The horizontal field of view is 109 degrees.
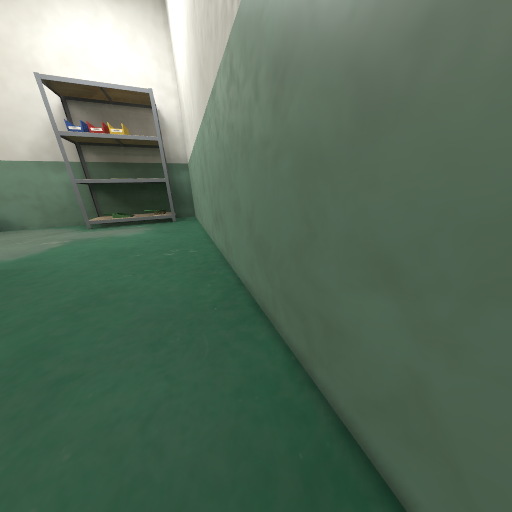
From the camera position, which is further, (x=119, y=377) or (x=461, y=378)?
(x=119, y=377)

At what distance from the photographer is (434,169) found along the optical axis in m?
0.154

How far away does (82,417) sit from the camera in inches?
13.29

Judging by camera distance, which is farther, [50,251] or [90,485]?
[50,251]

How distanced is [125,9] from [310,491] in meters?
3.992

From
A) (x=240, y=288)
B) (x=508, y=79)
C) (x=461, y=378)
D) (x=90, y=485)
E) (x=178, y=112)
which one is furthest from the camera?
(x=178, y=112)

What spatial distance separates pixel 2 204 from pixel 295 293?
370.4 centimetres

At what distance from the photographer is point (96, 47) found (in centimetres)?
211.3

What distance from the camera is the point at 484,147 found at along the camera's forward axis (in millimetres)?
128

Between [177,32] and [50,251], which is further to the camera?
[177,32]

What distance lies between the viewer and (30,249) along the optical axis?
1447 millimetres

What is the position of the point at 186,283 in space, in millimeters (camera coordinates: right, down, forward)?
(-312, 124, 821)

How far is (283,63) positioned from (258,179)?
218 mm

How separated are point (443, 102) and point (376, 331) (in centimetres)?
23.2

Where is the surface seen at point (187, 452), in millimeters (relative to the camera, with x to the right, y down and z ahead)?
(-108, 309, 287)

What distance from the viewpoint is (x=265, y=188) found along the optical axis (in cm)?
45.7

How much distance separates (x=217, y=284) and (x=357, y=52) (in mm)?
750

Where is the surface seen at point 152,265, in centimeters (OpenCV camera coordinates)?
(-58.9, 5.4, 104.0)

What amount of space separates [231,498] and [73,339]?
22.40 inches

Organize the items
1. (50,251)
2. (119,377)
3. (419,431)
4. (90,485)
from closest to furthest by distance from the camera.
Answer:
(419,431), (90,485), (119,377), (50,251)

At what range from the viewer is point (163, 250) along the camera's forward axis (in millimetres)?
1306

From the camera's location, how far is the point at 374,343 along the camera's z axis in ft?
0.770

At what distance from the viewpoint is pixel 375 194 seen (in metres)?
0.204
